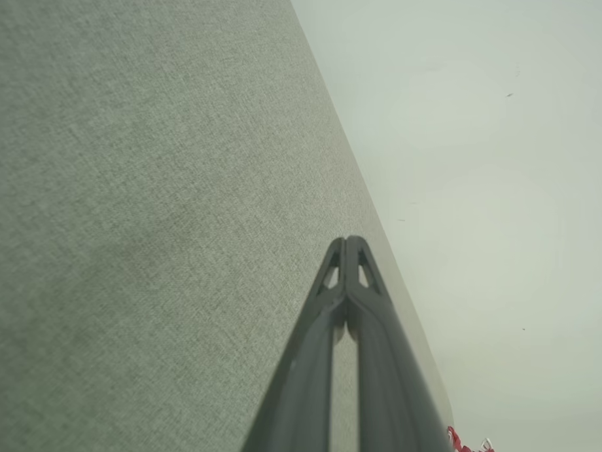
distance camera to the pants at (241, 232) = not in this picture
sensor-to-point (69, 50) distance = 143 mm
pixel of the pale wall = (578, 185)
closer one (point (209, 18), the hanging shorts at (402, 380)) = not in view
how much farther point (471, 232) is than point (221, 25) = 382 mm
